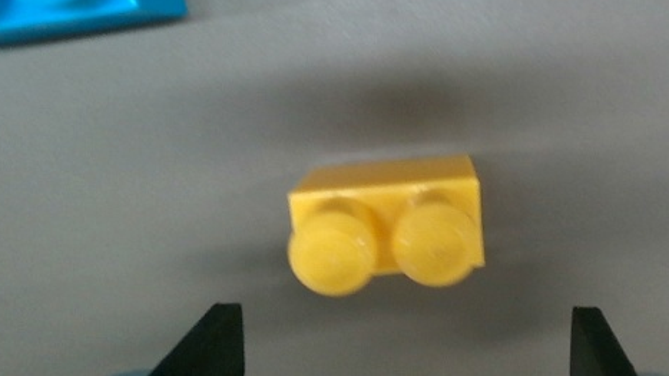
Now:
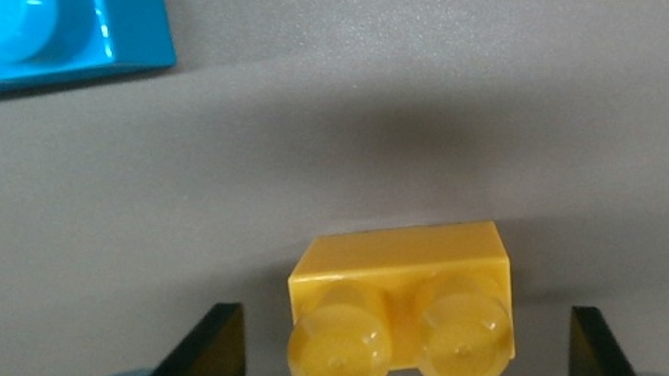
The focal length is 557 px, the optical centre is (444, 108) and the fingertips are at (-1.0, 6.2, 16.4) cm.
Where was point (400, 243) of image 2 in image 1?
[387, 172]
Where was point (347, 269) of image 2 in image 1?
[340, 189]
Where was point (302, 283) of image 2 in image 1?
[301, 199]
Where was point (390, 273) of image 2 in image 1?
[377, 193]
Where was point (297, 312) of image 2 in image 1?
[296, 220]
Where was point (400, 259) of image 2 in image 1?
[386, 182]
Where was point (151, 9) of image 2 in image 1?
out of view
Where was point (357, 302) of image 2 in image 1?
[348, 212]
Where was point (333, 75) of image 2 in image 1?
[327, 25]
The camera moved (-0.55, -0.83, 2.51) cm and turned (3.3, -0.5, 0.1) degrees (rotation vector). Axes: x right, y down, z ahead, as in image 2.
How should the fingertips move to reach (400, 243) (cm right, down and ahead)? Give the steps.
In image 1: (387, 172)
Lens distortion: small
Corrected for the turn = (387, 172) rotated by (-3.3, 0.5, -0.1) degrees = (392, 205)
Disparity in y = 205 − 243 = -38 px
Pixels from centre = 205 − 108 = 97 px
Depth = (focal length × move down − pixels from centre × move ahead) ÷ disparity = (557 × (-0.83) − 97 × 2.51) ÷ (-38) = (-462.31 − 243.47) ÷ (-38) = -705.78 ÷ (-38) = 18.6 cm
Right of the camera = (x − centre x) × depth ÷ focal length = (400 − 444) × 18.6 ÷ 557 = -1.5 cm
Down from the camera = (y − centre y) × depth ÷ focal length = (243 − 108) × 18.6 ÷ 557 = 4.5 cm
From the fingertips = (right, down, depth) − fingertips = (-1.5, 4.5, 18.6) − (-1.0, 6.2, 16.4) = (-0.5, -1.7, 2.2) cm
Between the fingers? no
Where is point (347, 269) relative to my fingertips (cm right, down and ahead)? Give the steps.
In image 1: (340, 189)
Lens distortion: small
Corrected for the turn = (340, 189) rotated by (-3.3, 0.5, -0.1) degrees = (344, 222)
Disparity in y = 222 − 269 = -47 px
Pixels from centre = 222 − 108 = 114 px
Depth = (focal length × move down − pixels from centre × move ahead) ÷ disparity = (557 × (-0.83) − 114 × 2.51) ÷ (-47) = (-462.31 − 286.14) ÷ (-47) = -748.45 ÷ (-47) = 15.9 cm
Right of the camera = (x − centre x) × depth ÷ focal length = (347 − 444) × 15.9 ÷ 557 = -2.8 cm
Down from the camera = (y − centre y) × depth ÷ focal length = (269 − 108) × 15.9 ÷ 557 = 4.6 cm
From the fingertips = (right, down, depth) − fingertips = (-2.8, 4.6, 15.9) − (-1.0, 6.2, 16.4) = (-1.8, -1.6, -0.5) cm
Between the fingers? maybe
